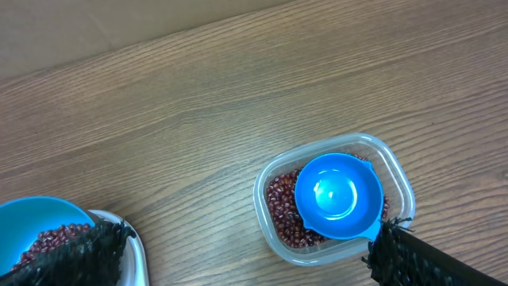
The small blue scoop at (337, 195) is roughly 8.8 centimetres across.
